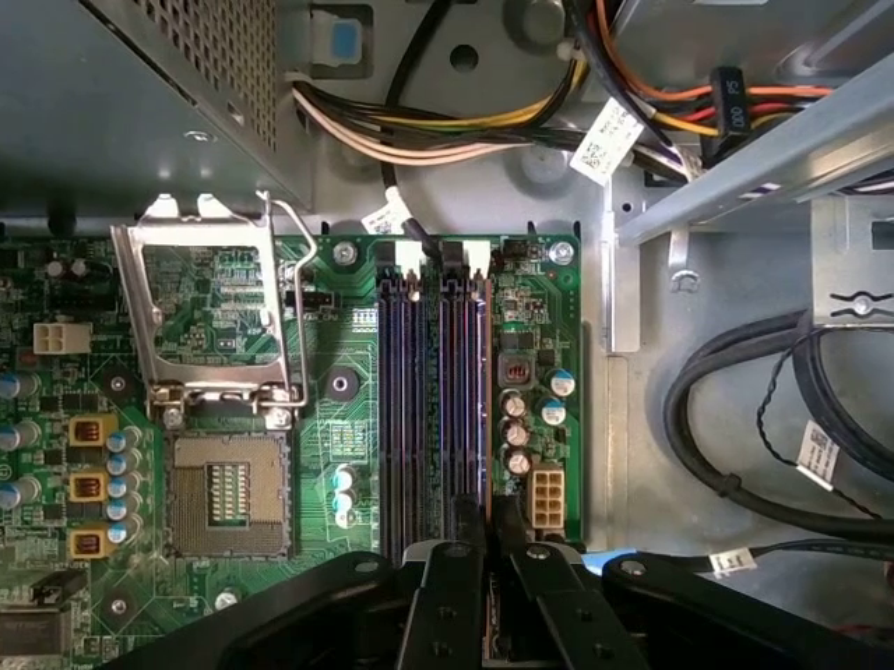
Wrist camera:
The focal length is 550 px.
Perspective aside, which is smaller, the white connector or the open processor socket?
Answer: the white connector
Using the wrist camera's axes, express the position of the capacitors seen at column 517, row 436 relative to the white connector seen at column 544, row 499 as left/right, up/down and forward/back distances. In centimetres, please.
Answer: left by 0.9 cm, up by 2.0 cm and back by 0.1 cm
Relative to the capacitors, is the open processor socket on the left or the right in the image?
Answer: left
